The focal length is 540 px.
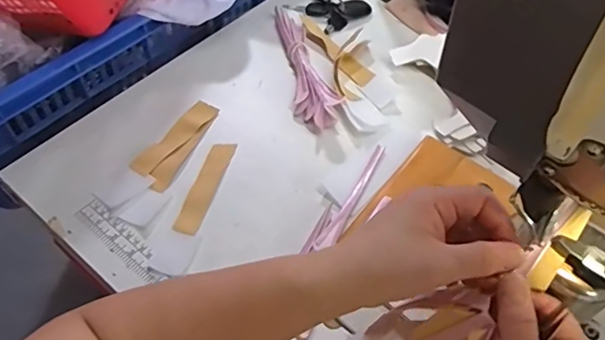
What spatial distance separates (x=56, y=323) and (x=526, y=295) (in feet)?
1.022

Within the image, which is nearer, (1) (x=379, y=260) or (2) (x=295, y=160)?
(1) (x=379, y=260)

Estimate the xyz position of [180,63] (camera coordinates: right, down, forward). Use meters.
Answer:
(-0.153, -0.133, 0.677)

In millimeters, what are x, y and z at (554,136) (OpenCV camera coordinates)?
(102, -14, 219)

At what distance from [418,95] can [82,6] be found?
388mm

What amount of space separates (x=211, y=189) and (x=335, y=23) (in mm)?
312

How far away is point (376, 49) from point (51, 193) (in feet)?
1.381

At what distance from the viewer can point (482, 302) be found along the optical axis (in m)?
0.325

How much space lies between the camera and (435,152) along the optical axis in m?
0.581

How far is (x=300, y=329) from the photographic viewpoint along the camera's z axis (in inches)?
14.39

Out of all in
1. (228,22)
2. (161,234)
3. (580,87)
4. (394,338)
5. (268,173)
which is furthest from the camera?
(228,22)

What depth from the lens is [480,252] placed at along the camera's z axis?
12.64 inches

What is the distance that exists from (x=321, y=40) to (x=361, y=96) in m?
0.106

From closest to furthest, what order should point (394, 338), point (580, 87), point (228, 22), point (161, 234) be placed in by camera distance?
point (580, 87), point (394, 338), point (161, 234), point (228, 22)

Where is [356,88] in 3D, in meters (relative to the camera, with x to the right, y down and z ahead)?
(0.065, -0.099, 0.660)

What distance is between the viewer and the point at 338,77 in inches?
26.14

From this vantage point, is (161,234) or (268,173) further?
(268,173)

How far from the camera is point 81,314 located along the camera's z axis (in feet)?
1.269

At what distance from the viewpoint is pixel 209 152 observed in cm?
59.2

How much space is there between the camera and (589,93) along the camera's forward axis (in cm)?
19.3

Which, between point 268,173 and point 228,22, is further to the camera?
point 228,22

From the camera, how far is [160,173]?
0.569 metres

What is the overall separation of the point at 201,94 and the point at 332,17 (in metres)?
0.223
